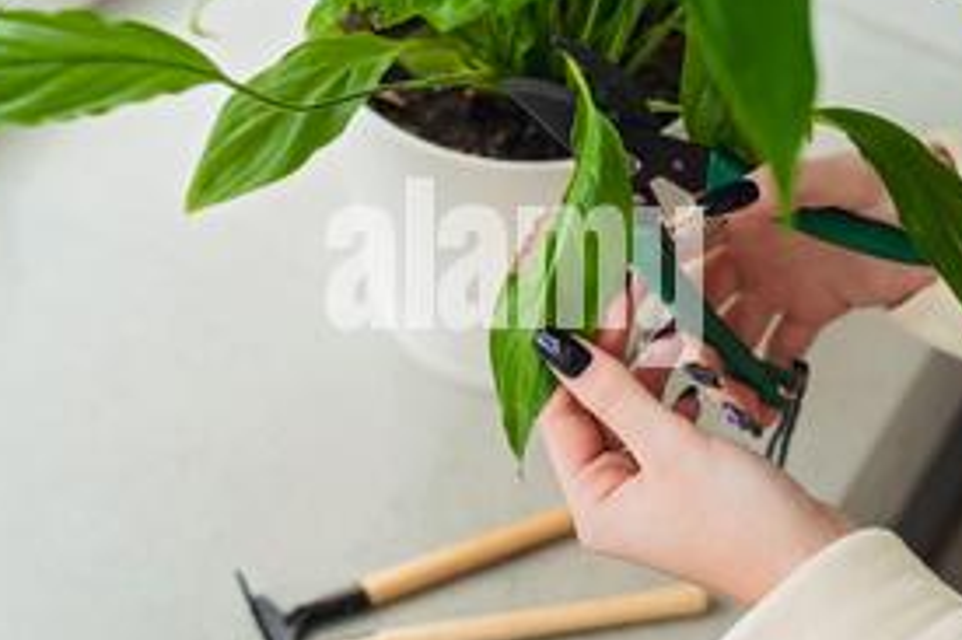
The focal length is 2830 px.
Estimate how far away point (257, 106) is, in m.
1.049
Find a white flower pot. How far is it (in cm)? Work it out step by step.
Pixel: (421, 239)
Edges: (425, 141), (470, 386)
Span in the image = sqrt((470 - 425)**2 + (386 - 141)**2) = 249 px
Real span ~ 10.4 cm
Distance from the camera = focal length * real span / span in the image = 2830 * 10.4 / 249 = 118.2 cm
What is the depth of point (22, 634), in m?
1.235
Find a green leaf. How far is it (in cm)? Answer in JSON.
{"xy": [1, 71], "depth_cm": 94.7}
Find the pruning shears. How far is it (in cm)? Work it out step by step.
Pixel: (694, 187)
Edges: (564, 47), (806, 389)
Span in the image = sqrt((806 - 564)**2 + (389 - 47)**2) = 419 px
Real span ~ 16.5 cm
Distance from the camera = focal length * real span / span in the image = 2830 * 16.5 / 419 = 111.4 cm
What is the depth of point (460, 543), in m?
1.270
